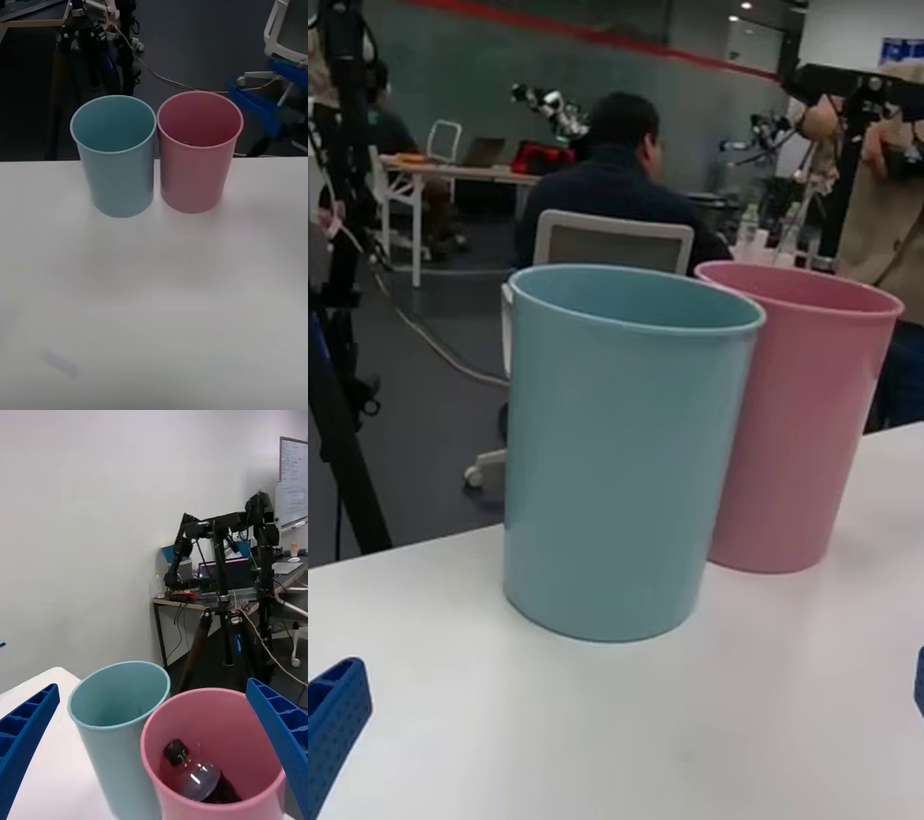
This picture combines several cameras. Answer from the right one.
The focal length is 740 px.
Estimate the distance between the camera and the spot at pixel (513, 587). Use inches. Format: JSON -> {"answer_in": 18.7}
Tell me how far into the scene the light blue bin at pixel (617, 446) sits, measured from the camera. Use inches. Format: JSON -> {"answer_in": 15.8}
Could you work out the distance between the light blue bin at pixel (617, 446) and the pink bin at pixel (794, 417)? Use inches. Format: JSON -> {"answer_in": 6.5}
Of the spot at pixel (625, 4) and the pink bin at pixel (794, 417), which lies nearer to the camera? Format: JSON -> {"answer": "pink bin at pixel (794, 417)"}
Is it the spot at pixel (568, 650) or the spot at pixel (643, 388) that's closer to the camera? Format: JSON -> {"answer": "spot at pixel (643, 388)"}
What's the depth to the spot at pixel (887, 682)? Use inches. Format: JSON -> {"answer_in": 17.9}
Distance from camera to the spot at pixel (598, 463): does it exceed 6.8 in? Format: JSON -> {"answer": true}
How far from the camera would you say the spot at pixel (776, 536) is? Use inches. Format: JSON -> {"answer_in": 21.7}
